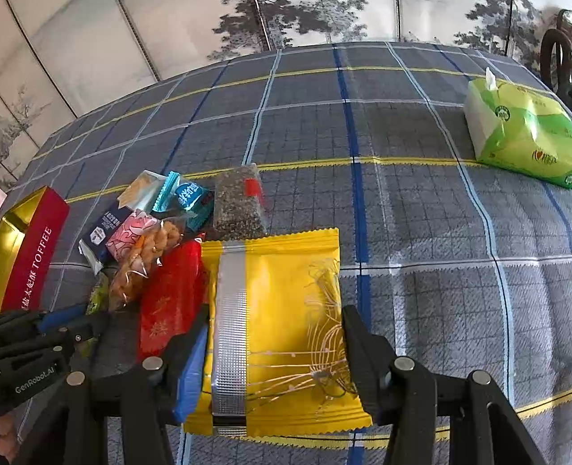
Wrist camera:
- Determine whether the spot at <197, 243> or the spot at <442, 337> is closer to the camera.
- The spot at <442, 337>.
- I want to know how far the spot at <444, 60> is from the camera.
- Roughly 348 mm.
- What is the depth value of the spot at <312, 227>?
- Roughly 205 mm.
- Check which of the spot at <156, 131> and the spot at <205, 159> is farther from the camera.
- The spot at <156, 131>.
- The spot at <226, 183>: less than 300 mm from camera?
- Yes.
